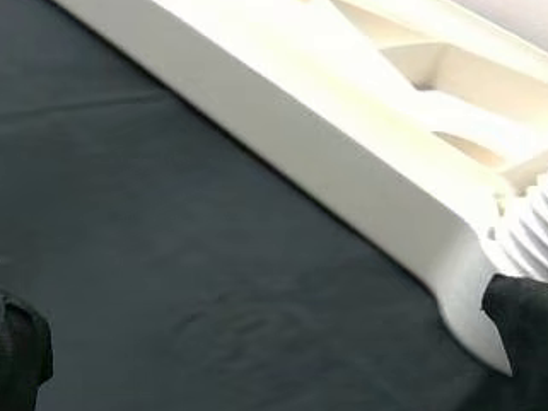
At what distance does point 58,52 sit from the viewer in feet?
1.18

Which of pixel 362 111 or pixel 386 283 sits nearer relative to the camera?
pixel 386 283

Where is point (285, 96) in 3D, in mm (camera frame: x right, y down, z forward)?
(5, -50, 322)

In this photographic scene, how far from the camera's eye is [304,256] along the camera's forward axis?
0.924 feet

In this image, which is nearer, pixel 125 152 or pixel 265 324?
pixel 265 324

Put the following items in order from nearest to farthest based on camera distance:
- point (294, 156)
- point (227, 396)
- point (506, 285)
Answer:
point (506, 285) < point (227, 396) < point (294, 156)

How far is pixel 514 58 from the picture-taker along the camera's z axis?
1.968 ft

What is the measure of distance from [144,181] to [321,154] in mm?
81

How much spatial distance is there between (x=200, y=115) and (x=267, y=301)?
140 mm

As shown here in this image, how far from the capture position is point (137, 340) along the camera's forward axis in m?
0.21

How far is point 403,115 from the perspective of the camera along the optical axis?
0.35 meters

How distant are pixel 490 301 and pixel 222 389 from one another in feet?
0.39

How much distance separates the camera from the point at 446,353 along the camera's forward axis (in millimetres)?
260

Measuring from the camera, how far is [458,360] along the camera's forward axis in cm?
25.8

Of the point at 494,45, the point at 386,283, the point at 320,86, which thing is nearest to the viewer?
the point at 386,283

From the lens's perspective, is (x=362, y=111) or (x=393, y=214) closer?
(x=393, y=214)

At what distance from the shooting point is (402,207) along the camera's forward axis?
29.4cm

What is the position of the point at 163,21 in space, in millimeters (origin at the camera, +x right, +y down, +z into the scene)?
(-57, -95, 361)

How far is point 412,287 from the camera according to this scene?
0.29m

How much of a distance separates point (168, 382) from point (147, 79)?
211mm

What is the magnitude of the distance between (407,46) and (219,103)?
174 millimetres

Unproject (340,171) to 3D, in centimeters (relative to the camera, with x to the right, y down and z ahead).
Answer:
(2.9, -1.5, 31.0)

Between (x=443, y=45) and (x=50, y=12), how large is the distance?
10.63 inches
